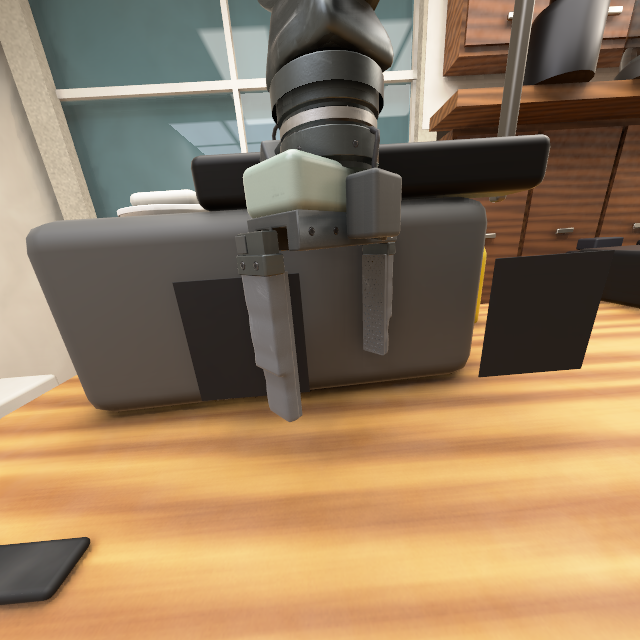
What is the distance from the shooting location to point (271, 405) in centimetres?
16.9

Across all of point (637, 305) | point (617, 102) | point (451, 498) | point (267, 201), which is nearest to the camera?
point (267, 201)

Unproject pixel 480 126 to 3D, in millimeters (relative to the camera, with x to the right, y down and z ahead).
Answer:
(844, -1017, 1293)

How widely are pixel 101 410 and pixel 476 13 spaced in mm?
2021

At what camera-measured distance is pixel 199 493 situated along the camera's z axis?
0.637ft

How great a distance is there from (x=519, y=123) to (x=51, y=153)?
8.402ft

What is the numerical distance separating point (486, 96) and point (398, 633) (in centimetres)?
161.4

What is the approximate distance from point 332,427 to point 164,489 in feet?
0.496

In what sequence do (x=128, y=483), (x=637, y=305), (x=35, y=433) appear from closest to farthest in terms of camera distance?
(x=128, y=483) < (x=35, y=433) < (x=637, y=305)

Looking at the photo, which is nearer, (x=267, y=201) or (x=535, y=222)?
(x=267, y=201)

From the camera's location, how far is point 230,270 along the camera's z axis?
246 millimetres

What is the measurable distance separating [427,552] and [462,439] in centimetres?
10.8

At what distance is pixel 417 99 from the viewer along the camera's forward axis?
1.414m

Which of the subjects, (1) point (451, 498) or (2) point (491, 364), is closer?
(1) point (451, 498)

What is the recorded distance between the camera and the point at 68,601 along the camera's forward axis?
138mm

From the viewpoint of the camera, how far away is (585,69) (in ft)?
3.206

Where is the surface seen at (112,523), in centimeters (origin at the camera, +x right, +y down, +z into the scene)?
(-14.9, 14.6, 17.7)

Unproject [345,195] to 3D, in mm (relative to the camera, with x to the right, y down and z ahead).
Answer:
(15, -74, 146)

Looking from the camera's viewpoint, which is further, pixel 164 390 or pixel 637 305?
pixel 637 305

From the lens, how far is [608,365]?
1.074ft

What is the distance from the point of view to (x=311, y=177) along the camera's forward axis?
124mm

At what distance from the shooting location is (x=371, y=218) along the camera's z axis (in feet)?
0.454

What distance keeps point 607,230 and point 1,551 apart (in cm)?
243.6
